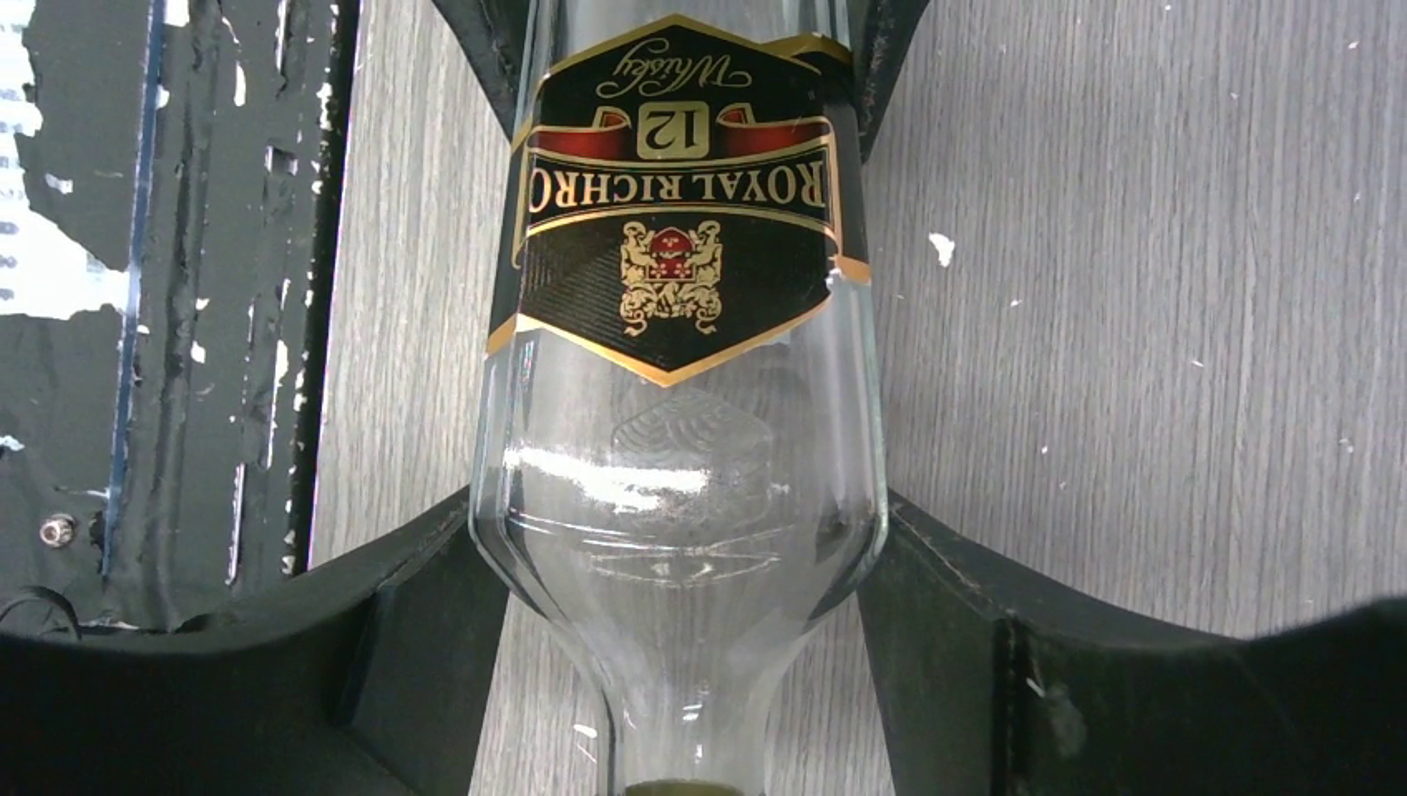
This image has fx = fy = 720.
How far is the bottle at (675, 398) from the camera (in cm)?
11.5
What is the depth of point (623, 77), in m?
0.12
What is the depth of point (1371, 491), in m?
0.21
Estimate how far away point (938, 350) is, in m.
0.22
